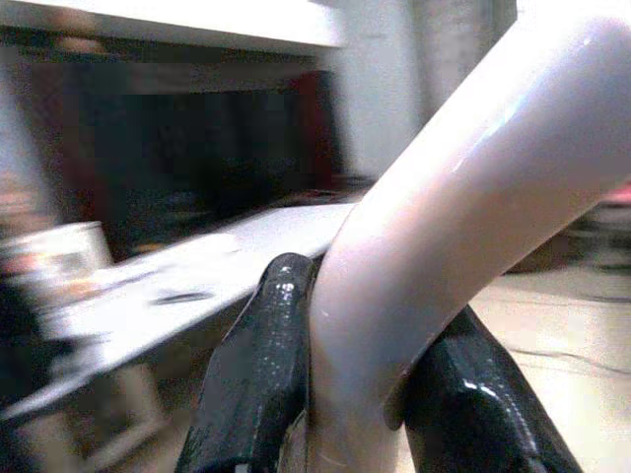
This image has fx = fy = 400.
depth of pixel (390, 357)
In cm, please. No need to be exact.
6 cm.
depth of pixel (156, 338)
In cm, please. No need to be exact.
69 cm.
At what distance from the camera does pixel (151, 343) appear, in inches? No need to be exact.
27 in.
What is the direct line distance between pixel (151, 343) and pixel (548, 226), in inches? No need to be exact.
28 in.
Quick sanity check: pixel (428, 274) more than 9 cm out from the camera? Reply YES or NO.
NO.
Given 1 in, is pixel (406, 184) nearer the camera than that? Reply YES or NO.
NO.
